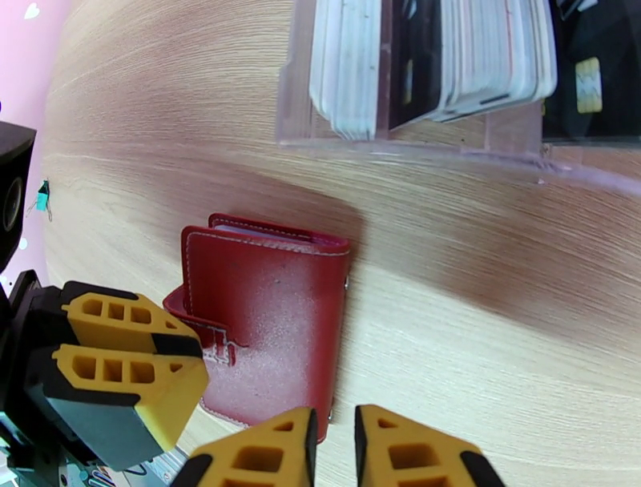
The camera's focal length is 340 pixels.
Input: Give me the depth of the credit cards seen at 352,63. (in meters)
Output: 0.063 m
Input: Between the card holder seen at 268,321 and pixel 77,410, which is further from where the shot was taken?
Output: the card holder seen at 268,321
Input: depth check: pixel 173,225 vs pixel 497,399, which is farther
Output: pixel 173,225
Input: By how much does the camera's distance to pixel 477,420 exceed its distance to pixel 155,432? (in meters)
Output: 0.027 m
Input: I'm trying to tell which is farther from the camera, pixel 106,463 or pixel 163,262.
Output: pixel 163,262
